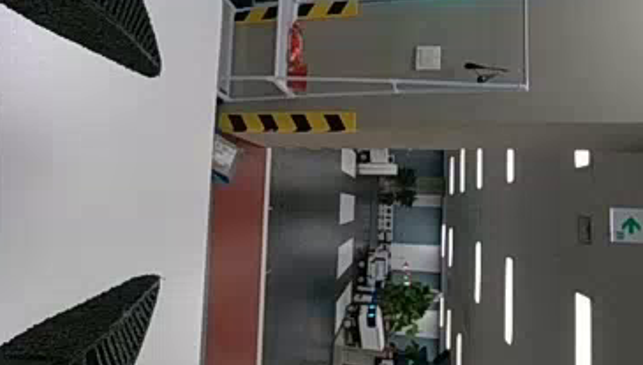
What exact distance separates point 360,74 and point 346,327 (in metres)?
6.202

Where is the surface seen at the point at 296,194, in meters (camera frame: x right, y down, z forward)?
(-0.267, 0.130, 4.069)

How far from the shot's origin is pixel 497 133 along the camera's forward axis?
2.070 m

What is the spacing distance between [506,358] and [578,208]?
11.079ft

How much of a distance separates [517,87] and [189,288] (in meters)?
1.656

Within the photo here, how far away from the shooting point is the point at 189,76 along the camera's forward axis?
0.429 m

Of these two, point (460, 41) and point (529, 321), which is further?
point (529, 321)

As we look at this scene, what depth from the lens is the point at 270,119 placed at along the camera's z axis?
7.012 feet

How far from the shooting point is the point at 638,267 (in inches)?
107.28

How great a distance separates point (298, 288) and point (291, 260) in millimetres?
460

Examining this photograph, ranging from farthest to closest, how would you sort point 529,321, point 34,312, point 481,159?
point 481,159
point 529,321
point 34,312

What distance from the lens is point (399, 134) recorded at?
7.281ft

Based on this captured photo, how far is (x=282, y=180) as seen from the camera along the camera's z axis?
357.9cm

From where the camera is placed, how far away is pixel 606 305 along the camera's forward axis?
10.258ft

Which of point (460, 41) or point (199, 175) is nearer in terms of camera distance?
point (199, 175)

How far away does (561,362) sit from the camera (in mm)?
3968

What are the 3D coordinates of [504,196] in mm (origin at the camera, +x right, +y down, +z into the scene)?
(3037, 232, 6385)

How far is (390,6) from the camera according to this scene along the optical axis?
6.641 feet

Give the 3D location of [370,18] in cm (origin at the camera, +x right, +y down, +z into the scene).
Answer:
(26.4, -88.5, 204.1)

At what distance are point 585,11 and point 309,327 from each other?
4.157 meters

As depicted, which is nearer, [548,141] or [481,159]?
[548,141]

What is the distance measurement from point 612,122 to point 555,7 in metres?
0.613

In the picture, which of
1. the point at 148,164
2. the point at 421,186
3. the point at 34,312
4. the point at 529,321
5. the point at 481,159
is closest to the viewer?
the point at 34,312
